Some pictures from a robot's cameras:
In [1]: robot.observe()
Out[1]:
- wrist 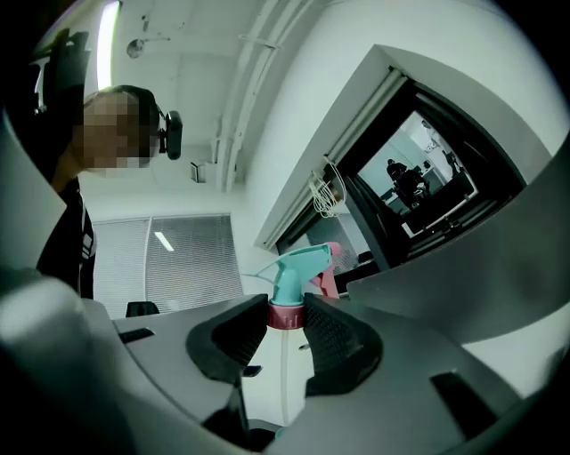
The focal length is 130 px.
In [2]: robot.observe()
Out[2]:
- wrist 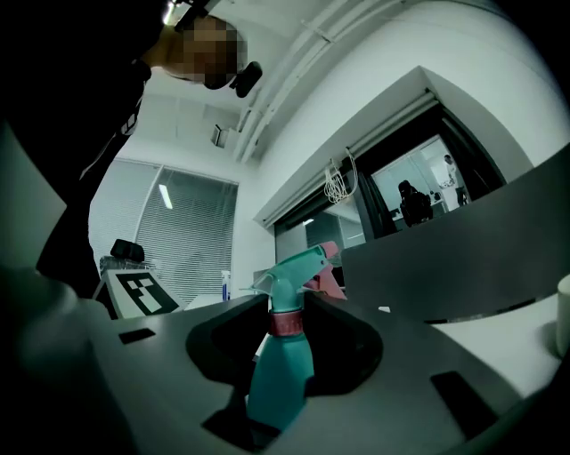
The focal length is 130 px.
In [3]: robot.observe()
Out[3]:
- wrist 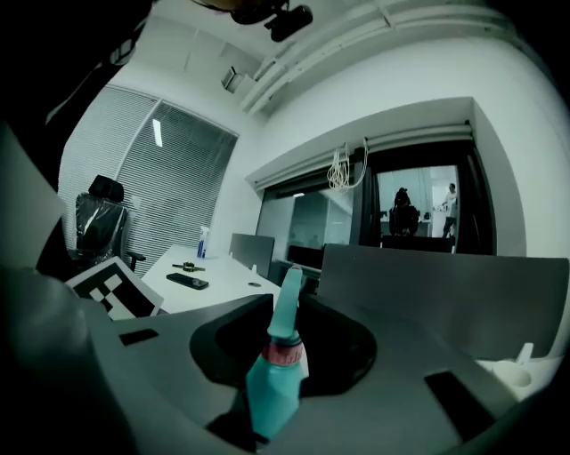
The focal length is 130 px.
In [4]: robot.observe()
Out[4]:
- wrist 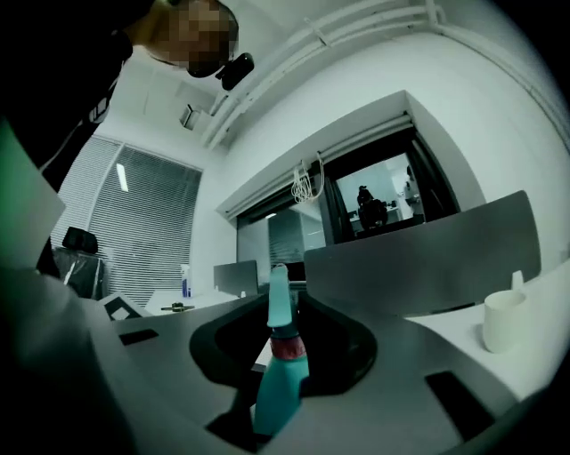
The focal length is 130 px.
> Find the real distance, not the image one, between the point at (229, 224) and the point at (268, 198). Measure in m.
0.76 m
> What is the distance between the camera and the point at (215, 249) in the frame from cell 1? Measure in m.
1.64 m
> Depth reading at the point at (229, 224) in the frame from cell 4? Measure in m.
1.79 m
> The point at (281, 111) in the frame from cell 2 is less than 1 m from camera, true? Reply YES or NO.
NO
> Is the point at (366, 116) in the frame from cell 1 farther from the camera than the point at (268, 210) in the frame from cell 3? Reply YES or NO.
NO
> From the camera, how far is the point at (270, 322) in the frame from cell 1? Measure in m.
0.09 m
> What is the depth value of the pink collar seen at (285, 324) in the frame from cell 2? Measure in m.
0.09 m
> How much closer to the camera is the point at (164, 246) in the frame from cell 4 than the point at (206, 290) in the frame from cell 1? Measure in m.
0.21 m
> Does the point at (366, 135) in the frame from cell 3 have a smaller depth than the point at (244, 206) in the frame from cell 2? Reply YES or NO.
YES
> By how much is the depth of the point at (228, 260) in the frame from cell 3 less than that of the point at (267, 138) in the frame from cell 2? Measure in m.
0.92 m
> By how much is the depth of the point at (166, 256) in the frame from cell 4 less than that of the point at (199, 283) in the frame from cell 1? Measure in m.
0.23 m
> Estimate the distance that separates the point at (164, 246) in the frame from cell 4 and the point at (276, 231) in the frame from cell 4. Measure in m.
1.29 m
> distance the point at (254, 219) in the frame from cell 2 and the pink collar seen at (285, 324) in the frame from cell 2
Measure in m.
1.86 m
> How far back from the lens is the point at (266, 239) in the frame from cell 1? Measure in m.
1.78 m
